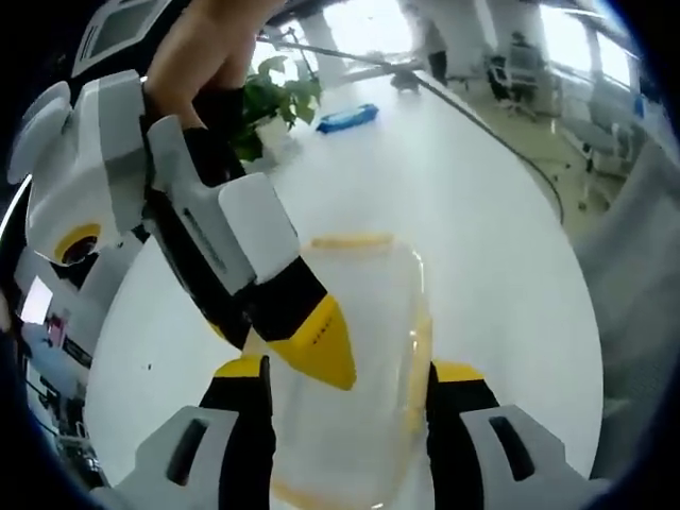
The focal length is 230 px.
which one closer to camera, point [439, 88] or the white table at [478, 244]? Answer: I'd say the white table at [478, 244].
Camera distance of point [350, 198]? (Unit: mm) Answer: 323 millimetres from the camera.
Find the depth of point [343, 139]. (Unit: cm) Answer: Depth: 49.1 centimetres.
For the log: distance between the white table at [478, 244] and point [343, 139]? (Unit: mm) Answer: Roughly 415 millimetres in a straight line.
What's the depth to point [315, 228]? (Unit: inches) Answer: Maybe 12.0 inches.
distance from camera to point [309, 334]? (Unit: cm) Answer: About 7.8 centimetres from the camera.
